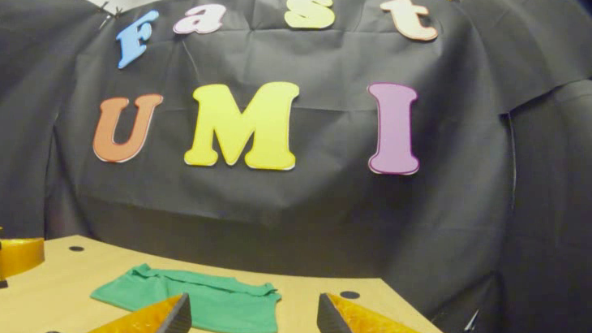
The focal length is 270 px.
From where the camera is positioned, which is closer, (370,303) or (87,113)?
(370,303)

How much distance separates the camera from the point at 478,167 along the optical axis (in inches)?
26.64

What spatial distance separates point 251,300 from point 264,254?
22.4cm

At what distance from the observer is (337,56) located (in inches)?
32.59

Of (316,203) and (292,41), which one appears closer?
(316,203)

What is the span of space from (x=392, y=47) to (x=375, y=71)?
157mm

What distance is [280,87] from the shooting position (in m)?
0.81

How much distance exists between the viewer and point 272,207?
28.56 inches

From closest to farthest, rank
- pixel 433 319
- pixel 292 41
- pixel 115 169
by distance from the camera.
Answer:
pixel 433 319
pixel 115 169
pixel 292 41

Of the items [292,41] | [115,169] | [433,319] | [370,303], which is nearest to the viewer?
[370,303]

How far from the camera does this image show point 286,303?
0.53m

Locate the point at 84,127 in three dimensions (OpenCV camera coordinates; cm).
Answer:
(-85.8, -20.6, 80.0)

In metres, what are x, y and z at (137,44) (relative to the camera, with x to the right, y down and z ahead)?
(-0.701, -0.672, 0.916)

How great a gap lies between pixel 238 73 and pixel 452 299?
1103 millimetres

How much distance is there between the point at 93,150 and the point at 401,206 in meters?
1.11

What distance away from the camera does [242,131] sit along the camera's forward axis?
781 millimetres

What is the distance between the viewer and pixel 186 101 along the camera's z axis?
0.83 metres

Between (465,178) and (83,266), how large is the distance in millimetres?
1158

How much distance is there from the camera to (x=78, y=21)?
78.4 cm

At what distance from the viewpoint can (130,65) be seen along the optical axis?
2.911ft

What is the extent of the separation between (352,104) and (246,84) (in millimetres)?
355

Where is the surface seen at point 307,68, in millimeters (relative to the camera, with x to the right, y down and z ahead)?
(49, -375, 824)

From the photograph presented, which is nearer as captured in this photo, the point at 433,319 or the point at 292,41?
the point at 433,319
